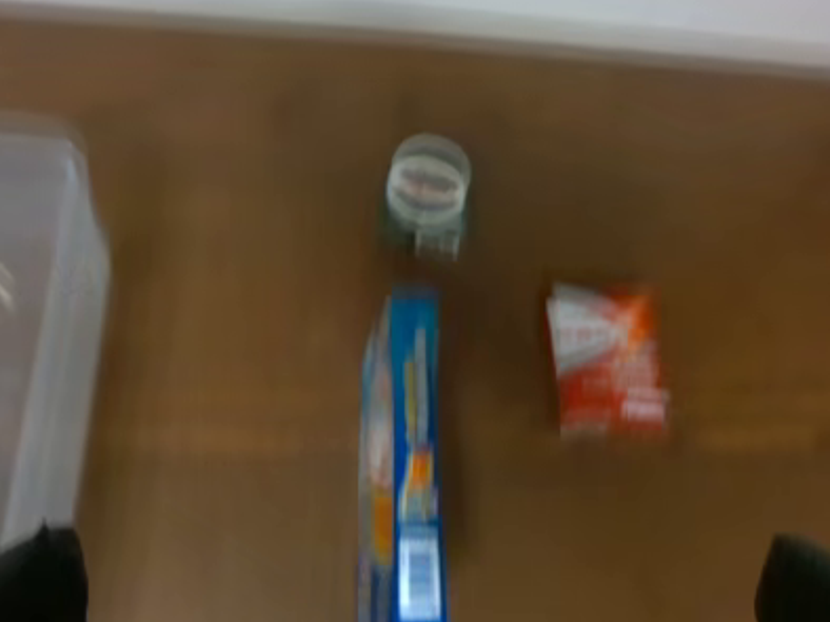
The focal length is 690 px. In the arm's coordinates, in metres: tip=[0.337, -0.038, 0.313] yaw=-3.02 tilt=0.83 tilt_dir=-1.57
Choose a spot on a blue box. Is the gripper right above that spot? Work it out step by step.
Blue box: pixel (399, 587)
Going straight down, the gripper lands at: (347, 610)
Error right in the image: about 0.019 m
Error up in the image: about 0.009 m
Image right, in the arm's axes = (cos(yaw), sin(yaw)) = (cos(-3.02), sin(-3.02)) = (-0.993, -0.121)
Image up, in the arm's axes = (-sin(yaw), cos(yaw)) = (0.121, -0.993)
Move = error right * image right + error up * image up = 0.019 * (-0.993, -0.121) + 0.009 * (0.121, -0.993) = (-0.018, -0.011) m
Target = tip + move = (0.337, -0.038) + (-0.018, -0.011) = (0.319, -0.049) m
Distance to move = sqrt((-0.018)^2 + (-0.011)^2) = 0.021 m
Lined up (within 0.02 m)? 0.021 >= 0.02, so no
